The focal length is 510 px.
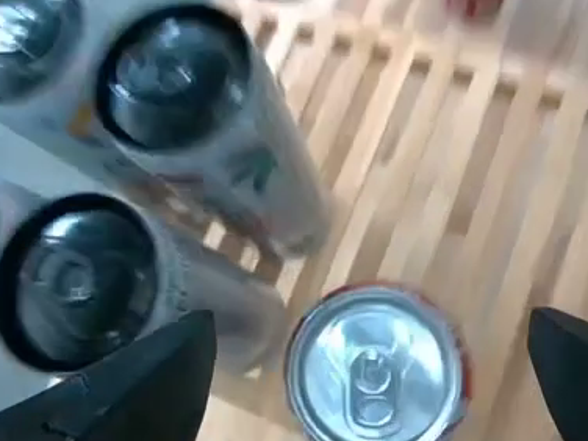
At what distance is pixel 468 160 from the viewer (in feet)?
0.974

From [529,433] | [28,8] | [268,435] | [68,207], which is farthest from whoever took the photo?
[268,435]

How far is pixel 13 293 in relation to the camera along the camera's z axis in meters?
0.154

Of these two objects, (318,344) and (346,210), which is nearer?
(318,344)

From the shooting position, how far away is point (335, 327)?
16.3 cm

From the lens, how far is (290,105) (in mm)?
333

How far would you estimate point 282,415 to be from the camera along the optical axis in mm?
278

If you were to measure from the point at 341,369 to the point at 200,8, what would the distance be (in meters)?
0.123

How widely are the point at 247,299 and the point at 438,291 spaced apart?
0.119 m

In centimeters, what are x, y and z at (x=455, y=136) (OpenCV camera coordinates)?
(9.8, -5.1, 30.3)

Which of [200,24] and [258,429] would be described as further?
[258,429]

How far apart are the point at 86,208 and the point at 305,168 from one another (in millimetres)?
89

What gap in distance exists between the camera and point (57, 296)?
0.491ft

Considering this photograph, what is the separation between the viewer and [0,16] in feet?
0.617

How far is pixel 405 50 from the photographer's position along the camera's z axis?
0.328 m

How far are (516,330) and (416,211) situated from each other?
3.41 inches

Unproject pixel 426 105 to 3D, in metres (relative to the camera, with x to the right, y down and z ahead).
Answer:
(0.083, -0.071, 0.313)

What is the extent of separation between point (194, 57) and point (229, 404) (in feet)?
0.653

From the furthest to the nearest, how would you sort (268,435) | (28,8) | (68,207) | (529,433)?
(268,435)
(529,433)
(28,8)
(68,207)

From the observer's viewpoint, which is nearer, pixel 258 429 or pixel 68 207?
pixel 68 207

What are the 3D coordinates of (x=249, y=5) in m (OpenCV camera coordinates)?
(-0.030, -0.150, 0.365)

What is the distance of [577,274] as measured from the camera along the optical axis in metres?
0.264

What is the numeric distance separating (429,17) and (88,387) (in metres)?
0.355
